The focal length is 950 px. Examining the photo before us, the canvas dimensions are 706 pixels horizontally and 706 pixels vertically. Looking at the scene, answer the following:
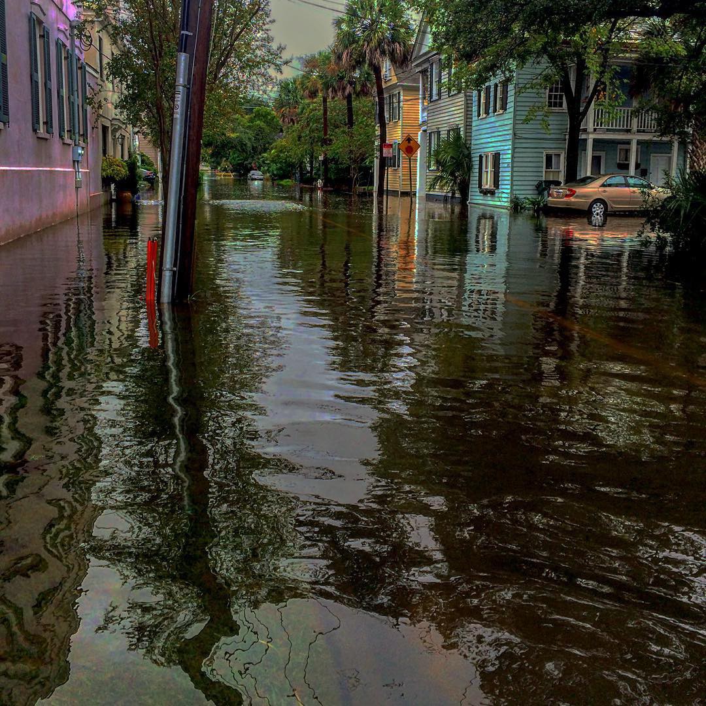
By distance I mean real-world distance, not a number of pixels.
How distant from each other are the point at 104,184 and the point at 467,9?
87.4ft

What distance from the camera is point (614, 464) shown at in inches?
205

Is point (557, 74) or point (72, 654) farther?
point (557, 74)

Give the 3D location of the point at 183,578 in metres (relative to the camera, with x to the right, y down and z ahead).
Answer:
(-0.65, 0.86, 3.63)

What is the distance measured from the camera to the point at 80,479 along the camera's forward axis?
188 inches

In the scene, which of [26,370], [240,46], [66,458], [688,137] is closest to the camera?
[66,458]

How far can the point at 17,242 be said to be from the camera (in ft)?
62.1

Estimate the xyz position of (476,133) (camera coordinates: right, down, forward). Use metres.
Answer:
(5.66, -10.08, 43.72)

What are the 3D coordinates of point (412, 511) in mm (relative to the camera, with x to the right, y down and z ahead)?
(276, 739, 4438)

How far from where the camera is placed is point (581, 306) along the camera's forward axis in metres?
11.4

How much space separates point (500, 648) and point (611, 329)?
6944 millimetres

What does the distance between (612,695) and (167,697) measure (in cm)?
134

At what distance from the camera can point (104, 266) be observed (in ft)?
49.9

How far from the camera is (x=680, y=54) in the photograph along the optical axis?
19.0 m

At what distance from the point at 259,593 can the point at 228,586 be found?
5.2 inches

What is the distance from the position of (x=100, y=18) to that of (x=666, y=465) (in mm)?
29672

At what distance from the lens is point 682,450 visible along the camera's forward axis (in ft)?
18.1

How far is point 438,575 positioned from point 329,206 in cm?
3664

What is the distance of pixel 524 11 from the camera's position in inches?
624

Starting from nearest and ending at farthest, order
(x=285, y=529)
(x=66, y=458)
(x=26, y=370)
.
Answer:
(x=285, y=529), (x=66, y=458), (x=26, y=370)

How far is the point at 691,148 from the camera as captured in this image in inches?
981

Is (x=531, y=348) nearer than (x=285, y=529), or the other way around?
(x=285, y=529)

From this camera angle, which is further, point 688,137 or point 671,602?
point 688,137
